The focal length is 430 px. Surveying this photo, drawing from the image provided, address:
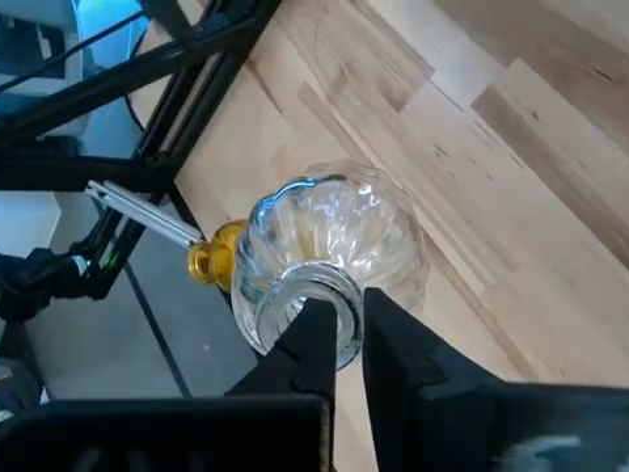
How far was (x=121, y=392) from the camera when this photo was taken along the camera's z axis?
8.106 feet

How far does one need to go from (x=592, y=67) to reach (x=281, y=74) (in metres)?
0.271

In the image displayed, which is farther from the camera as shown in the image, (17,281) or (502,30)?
(17,281)

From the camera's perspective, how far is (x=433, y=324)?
0.349m

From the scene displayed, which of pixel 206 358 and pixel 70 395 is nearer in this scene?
pixel 206 358

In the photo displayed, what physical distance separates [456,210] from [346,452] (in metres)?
0.257

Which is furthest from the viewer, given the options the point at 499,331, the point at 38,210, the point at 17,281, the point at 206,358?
the point at 38,210

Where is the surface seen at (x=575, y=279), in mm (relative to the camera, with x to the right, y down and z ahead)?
(174, 29, 284)

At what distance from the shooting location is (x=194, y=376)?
6.594 feet

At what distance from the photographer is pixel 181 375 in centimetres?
206.8

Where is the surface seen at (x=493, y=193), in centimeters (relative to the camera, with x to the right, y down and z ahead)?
(13.1, -3.1, 31.3)

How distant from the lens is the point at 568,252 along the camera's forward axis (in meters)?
0.286

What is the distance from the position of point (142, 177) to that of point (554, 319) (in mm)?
458

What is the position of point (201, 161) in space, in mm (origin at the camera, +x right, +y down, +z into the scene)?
(-140, -91, 521)

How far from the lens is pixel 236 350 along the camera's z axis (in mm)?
1810

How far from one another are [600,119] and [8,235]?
328.0 cm

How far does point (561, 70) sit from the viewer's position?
0.281 m

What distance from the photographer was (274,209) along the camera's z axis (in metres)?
0.131

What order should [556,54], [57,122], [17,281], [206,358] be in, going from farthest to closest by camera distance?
[206,358] > [17,281] > [57,122] > [556,54]

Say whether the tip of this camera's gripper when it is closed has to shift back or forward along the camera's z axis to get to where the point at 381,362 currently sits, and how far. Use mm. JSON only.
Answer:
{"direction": "back", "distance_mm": 33}

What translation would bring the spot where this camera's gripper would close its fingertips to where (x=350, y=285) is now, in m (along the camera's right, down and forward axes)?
(0.001, -0.006, 0.004)

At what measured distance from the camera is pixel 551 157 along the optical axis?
289 mm

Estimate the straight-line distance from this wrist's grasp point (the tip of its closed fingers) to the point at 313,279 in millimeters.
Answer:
12

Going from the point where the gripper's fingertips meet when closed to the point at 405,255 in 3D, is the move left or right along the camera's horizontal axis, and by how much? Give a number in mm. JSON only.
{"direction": "right", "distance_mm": 20}

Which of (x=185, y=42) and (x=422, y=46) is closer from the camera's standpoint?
(x=422, y=46)

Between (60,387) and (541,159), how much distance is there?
3.583 meters

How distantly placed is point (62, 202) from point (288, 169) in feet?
9.712
